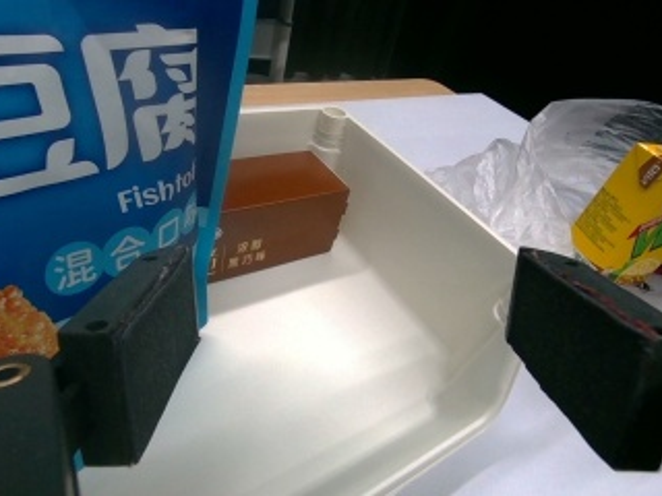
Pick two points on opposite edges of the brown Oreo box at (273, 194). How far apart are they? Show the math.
Physical size ≈ 7.0 cm
Opposite edges: (268, 155), (283, 263)
Apparent size = √((283 - 268)² + (263 - 155)²) = 109 px
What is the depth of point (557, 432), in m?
0.24
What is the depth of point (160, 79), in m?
0.13
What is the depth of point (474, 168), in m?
0.34
